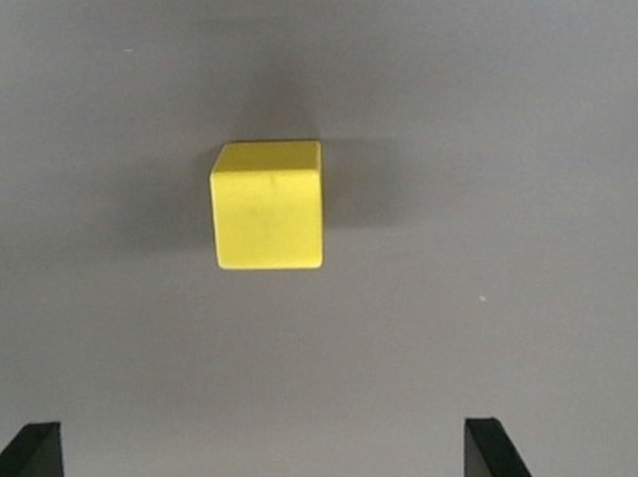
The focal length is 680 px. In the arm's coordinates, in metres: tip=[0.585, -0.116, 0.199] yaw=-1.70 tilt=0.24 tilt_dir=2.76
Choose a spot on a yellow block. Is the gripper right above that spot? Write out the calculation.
Yellow block: at (263, 180)
Where the gripper would land: (302, 199)
Gap right in the image: about -0.017 m
Gap up in the image: about 0.009 m
Image right, in the arm's axes = (cos(yaw), sin(yaw)) = (cos(-1.70), sin(-1.70)) = (-0.129, -0.992)
Image up, in the arm's axes = (-sin(yaw), cos(yaw)) = (0.992, -0.129)
Move = gap right * image right + gap up * image up = -0.017 * (-0.129, -0.992) + 0.009 * (0.992, -0.129) = (0.011, 0.016) m
Goal = tip + move = (0.585, -0.116) + (0.011, 0.016) = (0.596, -0.100) m
Length of the move = sqrt(0.011^2 + 0.016^2) = 0.019 m
Lined up (within 0.02 m)? 0.019 < 0.02, so yes
